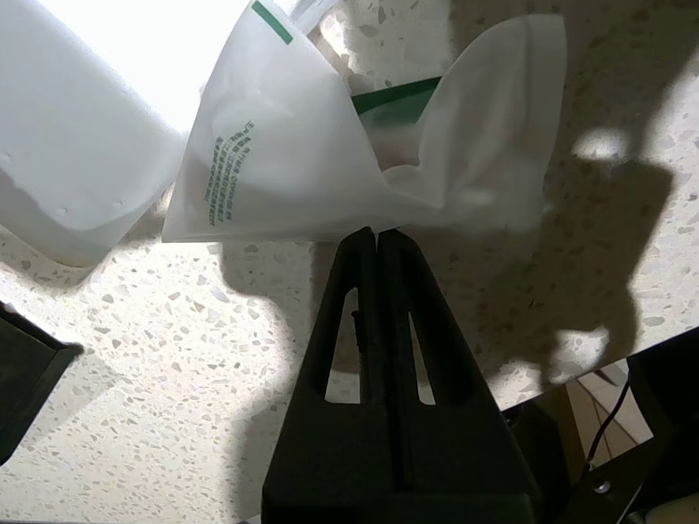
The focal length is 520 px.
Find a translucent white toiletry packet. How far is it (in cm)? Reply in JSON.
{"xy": [282, 176], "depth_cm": 12.5}
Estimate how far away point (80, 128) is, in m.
0.141
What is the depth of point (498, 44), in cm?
10.8
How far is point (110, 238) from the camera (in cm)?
16.2
